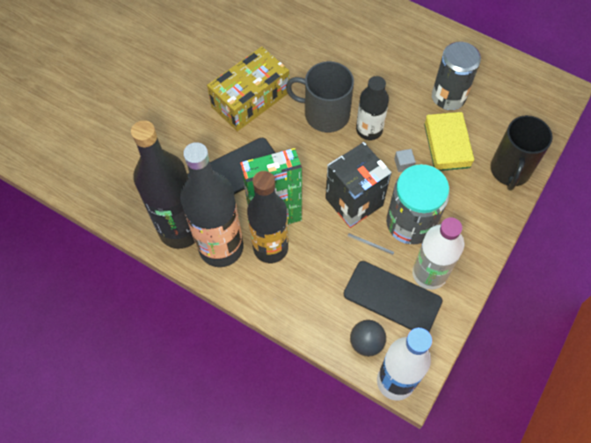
What depth does the camera see the mug at (516, 158) at? Roughly is fine.
around 1106 mm
Range to the sponge at (448, 141)? Roughly is fine.
around 1188 mm
The bottle at (161, 186) is it farther from camera than the spot at pixel (406, 424)? Return a boolean.
false
Which one is more distant from the lens: the spot at pixel (356, 220) or the spot at pixel (517, 53)?
the spot at pixel (517, 53)
I want to know how far the spot at pixel (327, 354) is from the camera. Roughly is fine.
around 1055 mm
